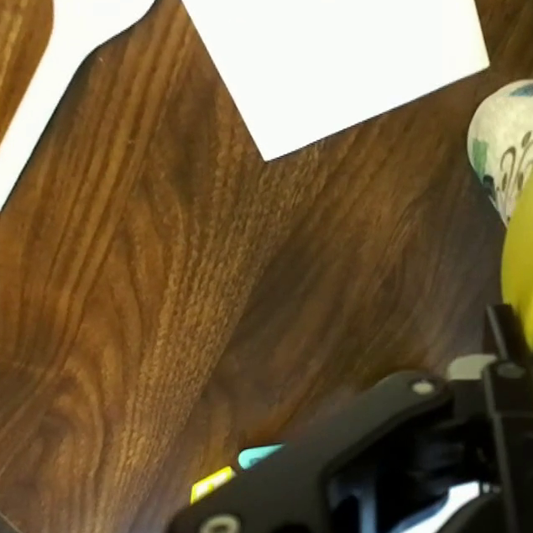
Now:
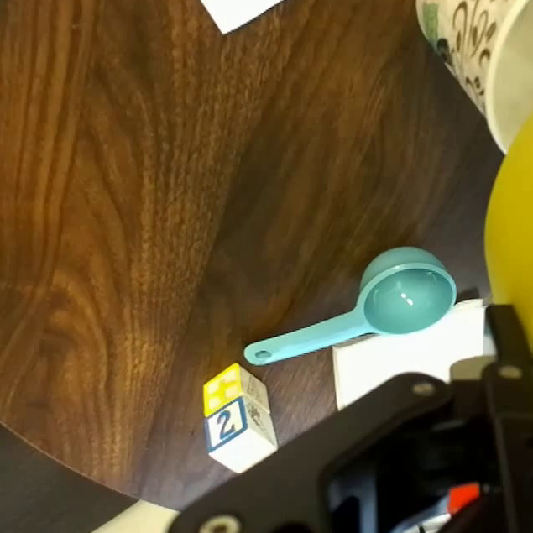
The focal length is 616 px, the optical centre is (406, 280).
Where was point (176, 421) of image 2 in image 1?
[159, 519]
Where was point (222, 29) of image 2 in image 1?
[265, 157]
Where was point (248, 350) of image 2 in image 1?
[242, 455]
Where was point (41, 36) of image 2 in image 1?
[98, 147]
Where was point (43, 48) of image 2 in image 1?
[98, 157]
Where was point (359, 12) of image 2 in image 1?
[395, 153]
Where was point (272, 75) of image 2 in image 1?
[305, 200]
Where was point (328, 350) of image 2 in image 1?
hidden
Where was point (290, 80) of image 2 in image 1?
[322, 206]
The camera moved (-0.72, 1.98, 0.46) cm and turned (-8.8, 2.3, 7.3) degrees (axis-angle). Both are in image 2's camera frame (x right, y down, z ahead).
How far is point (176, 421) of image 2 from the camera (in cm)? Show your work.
Match in image 1: (159, 519)
Lens distortion: small
Without the rotation = (159, 519) rotated by (8.8, -2.3, -7.3) degrees = (169, 448)
Shift in y = 448 - 421 = 27 px
Pixels from centre = 448 - 280 = 168 px
Depth = (focal length * move down - pixels from centre * move ahead) / shift = (616 * 1.98 - 168 * 0.46) / 27 = (1219.68 - 77.28) / 27 = 1142.4 / 27 = 42.3 cm
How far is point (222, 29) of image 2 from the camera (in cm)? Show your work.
Match in image 1: (265, 157)
Lens distortion: small
Without the rotation = (265, 157) rotated by (8.8, -2.3, -7.3) degrees = (211, 75)
Shift in y = 75 - 29 = 46 px
Pixels from centre = 75 - 280 = -205 px
Depth = (focal length * move down - pixels from centre * move ahead) / shift = (616 * 1.98 - (-205) * 0.46) / 46 = (1219.68 - (-94.3)) / 46 = 1313.98 / 46 = 28.6 cm
